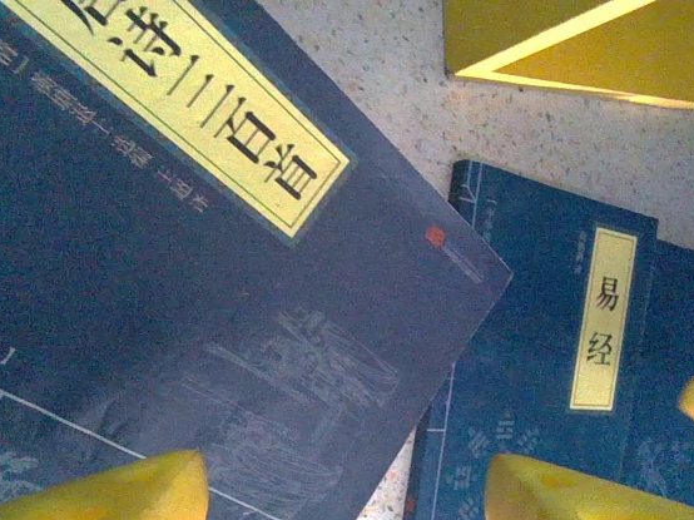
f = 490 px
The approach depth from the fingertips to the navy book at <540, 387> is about 12 cm.
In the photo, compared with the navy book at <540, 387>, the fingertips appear lower.
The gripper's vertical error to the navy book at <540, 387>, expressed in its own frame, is 7 cm down.
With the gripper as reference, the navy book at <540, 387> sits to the right.
